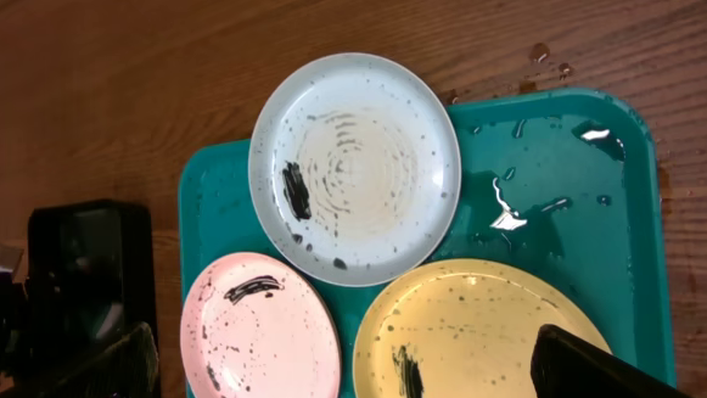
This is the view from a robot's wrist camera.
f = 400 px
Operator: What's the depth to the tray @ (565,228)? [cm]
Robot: 27.9
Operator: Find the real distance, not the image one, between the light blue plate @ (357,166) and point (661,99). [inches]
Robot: 8.4
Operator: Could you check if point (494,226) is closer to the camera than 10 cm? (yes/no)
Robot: No
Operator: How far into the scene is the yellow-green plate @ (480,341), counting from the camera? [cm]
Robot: 29.7
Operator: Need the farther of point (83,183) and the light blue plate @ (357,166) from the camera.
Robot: point (83,183)
